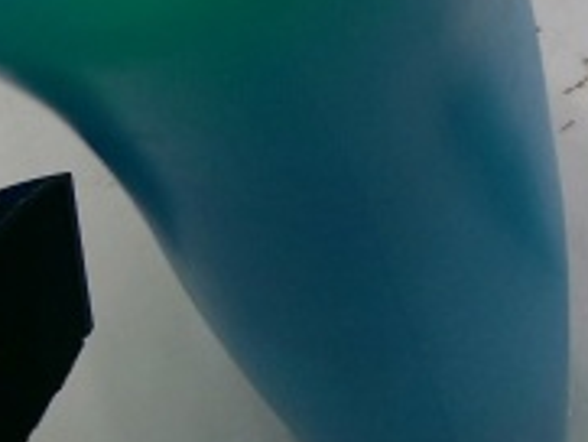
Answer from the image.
closest to cam between the point at x=573, y=190 and the point at x=69, y=154?
Answer: The point at x=573, y=190
Distance from the point at x=219, y=440 to the point at x=193, y=349?
Answer: 0.025 m
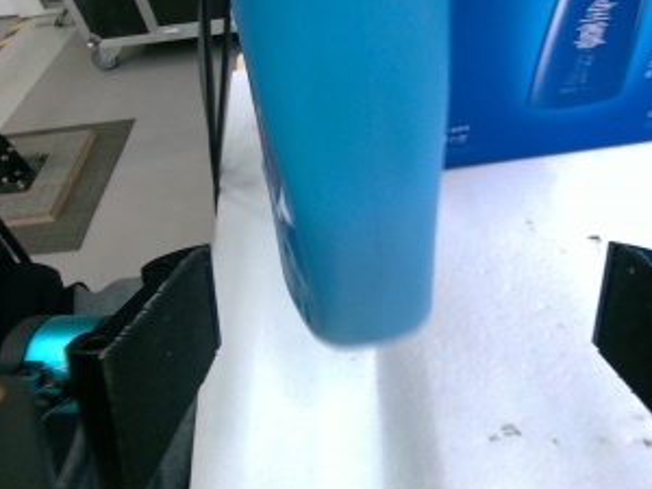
closest to cam between the point at x=570, y=57 and the point at x=116, y=157?
Answer: The point at x=570, y=57
Distance from the point at x=116, y=157 to the point at x=644, y=172?
Answer: 1.771 m
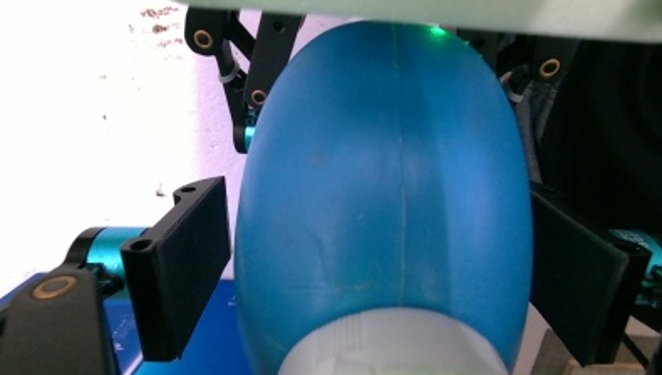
Distance from the point at x=265, y=195 to the point at x=173, y=315?
Answer: 0.032 m
